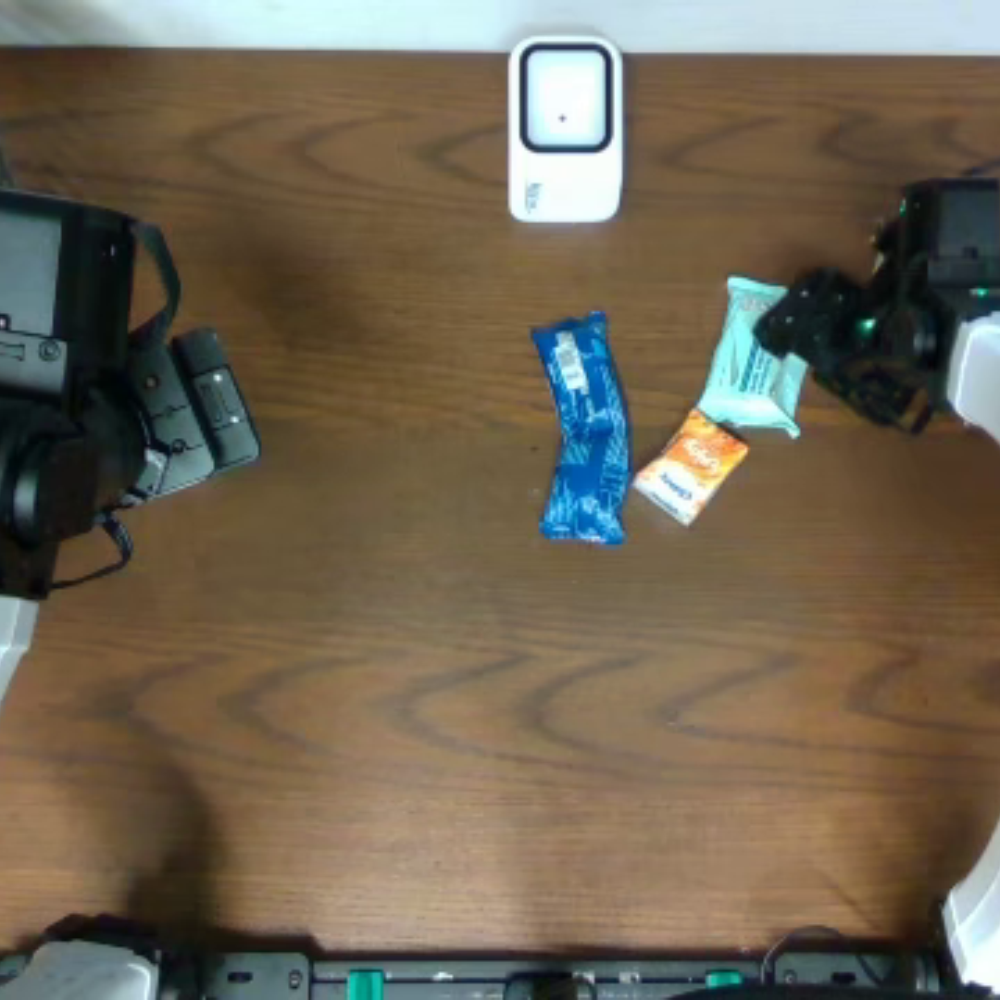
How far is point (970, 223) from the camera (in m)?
0.758
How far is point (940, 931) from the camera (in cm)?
71.0
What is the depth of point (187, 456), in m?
0.578
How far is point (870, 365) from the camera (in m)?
0.837
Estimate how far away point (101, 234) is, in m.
0.467
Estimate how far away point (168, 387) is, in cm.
57.4
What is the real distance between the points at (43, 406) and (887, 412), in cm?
64.4
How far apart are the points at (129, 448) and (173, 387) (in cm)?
5.1
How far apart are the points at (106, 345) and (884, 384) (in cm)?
54.9
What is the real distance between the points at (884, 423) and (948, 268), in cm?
17.7
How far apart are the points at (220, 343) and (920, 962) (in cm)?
50.8
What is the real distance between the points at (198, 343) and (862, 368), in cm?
46.2
